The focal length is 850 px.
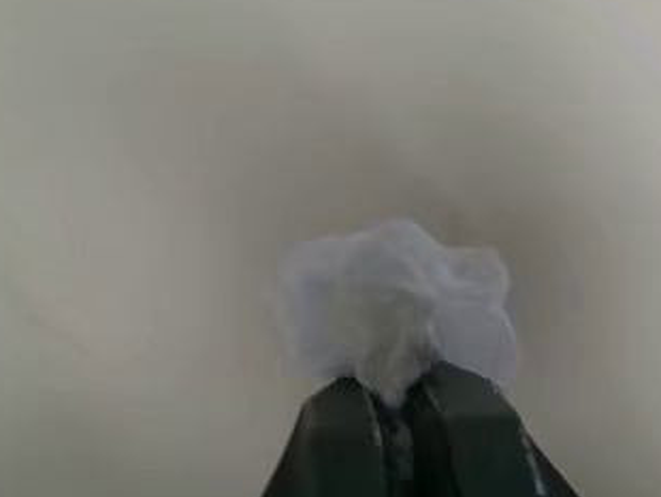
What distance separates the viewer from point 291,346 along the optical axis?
3.82 inches

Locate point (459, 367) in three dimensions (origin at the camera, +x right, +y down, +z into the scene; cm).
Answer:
(1.3, 1.2, 8.7)

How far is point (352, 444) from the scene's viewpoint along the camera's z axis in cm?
7.0

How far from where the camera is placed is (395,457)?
8.0 cm

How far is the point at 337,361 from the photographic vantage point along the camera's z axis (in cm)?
9.1

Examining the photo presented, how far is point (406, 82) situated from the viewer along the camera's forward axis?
0.131 meters

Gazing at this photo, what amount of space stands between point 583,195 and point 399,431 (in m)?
0.064

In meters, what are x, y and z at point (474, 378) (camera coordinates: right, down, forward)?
(0.014, 0.013, 0.084)

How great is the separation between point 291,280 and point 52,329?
0.031m

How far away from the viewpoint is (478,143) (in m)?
0.130

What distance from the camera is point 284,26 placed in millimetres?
128

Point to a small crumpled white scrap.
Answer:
(393, 303)

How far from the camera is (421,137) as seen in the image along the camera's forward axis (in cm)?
12.8
